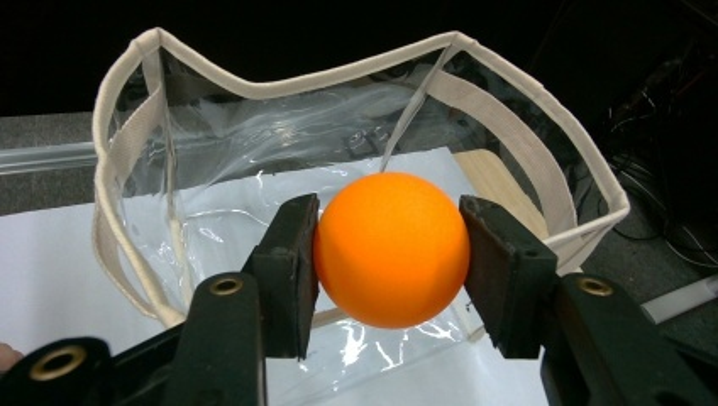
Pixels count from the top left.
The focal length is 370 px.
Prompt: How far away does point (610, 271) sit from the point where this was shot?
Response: The camera sees point (610, 271) at a depth of 127.2 cm.

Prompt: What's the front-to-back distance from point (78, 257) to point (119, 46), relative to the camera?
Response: The extra depth of point (119, 46) over point (78, 257) is 59.4 cm.

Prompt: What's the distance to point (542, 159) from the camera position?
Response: The distance from the camera to point (542, 159) is 28.4 cm.

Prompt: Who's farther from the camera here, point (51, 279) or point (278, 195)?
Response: Comparing point (51, 279) with point (278, 195), the object at greater depth is point (278, 195).

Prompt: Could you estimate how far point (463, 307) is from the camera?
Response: The camera sees point (463, 307) at a depth of 37.1 cm.

